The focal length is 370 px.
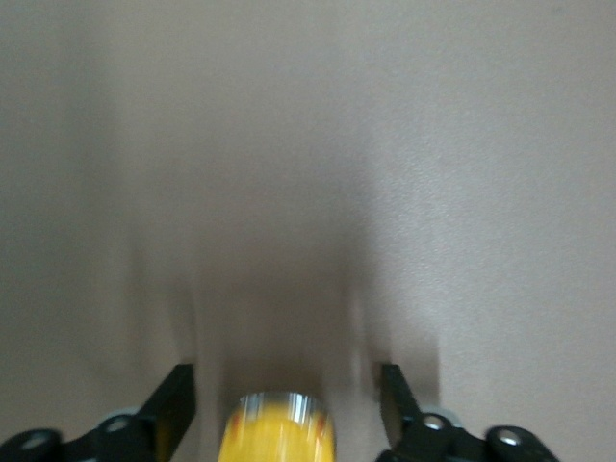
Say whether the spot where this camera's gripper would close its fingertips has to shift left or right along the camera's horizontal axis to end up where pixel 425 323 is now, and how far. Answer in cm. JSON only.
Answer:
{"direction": "right", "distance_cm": 5.7}

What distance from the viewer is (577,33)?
145 mm

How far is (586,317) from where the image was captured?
0.15 meters

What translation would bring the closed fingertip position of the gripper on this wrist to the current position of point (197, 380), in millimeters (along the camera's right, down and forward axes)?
(-37, -1, -8)

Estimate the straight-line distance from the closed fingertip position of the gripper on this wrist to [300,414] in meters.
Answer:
0.03

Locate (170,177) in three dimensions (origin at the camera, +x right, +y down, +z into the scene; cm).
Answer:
(-5.9, -2.4, 15.6)

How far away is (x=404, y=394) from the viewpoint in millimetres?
126

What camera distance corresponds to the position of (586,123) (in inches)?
5.71

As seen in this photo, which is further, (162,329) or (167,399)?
(162,329)

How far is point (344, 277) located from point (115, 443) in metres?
0.09

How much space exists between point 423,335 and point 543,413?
5.6 cm

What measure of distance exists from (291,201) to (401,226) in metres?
0.05

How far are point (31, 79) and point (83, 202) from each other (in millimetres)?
58

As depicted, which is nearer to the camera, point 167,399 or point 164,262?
point 167,399

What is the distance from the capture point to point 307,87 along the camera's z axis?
152 millimetres

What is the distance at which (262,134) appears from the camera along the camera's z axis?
0.503ft

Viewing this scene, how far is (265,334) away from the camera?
15.4cm

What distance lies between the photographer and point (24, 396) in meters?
0.16

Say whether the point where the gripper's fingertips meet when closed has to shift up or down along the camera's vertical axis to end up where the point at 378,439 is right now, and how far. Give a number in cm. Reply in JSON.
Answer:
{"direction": "down", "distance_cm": 2.1}

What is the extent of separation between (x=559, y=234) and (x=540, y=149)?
1.35 inches

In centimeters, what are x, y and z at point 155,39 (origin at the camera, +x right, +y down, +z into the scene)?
(-6.6, -8.2, 15.6)

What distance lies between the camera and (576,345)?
5.75 inches

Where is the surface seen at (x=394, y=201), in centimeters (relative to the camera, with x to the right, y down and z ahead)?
(3.3, -1.4, 15.0)

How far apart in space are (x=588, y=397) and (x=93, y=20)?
0.26 meters
